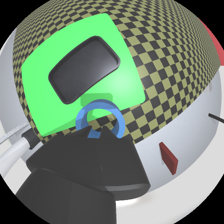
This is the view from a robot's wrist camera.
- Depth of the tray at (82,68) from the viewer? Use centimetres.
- The tray at (82,68) is at a depth of 15.8 cm.
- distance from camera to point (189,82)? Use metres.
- Seen from the camera, point (189,82) lies at a depth of 0.174 m.
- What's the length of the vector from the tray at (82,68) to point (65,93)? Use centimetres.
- Between the tray at (82,68) and point (65,93), the distance is 7.4 cm.
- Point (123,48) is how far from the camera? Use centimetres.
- From where the picture was taken, point (123,48) is about 15.0 cm away.
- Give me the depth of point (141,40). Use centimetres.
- Point (141,40) sits 14.2 cm from the camera.
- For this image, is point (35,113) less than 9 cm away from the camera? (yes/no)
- no
